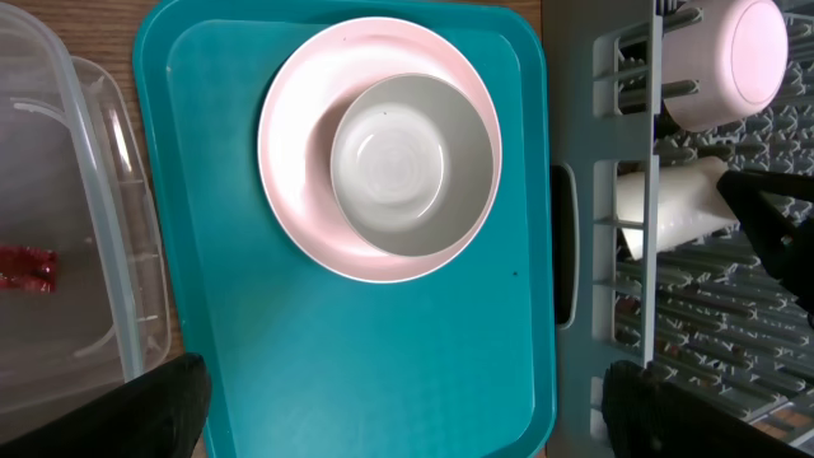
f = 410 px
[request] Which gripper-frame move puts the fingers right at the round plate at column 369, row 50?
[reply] left by 2.8 centimetres / up by 5.8 centimetres / forward by 24.9 centimetres
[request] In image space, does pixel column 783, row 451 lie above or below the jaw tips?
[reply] below
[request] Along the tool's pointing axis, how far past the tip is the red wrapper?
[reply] 11.8 centimetres
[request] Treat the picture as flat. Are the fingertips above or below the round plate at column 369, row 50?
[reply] below
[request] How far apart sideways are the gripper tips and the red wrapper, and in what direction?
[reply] left by 20.4 centimetres
